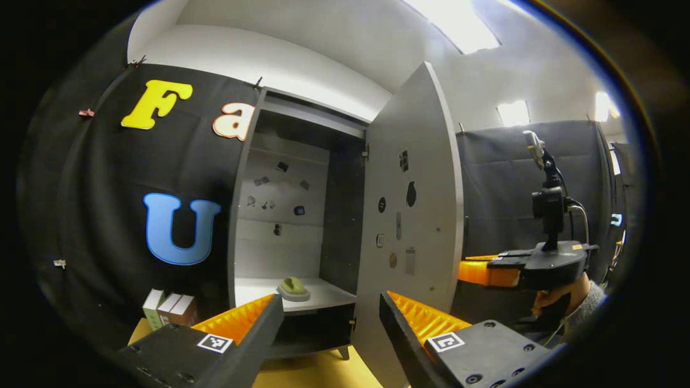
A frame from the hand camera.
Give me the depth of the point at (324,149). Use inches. 33.9 inches.
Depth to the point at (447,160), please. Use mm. 312 millimeters.
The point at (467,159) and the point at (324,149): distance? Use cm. 95.1 centimeters.
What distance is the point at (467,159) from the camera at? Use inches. 45.7 inches.
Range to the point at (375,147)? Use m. 0.578 meters.
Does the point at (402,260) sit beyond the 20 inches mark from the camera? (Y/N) N.
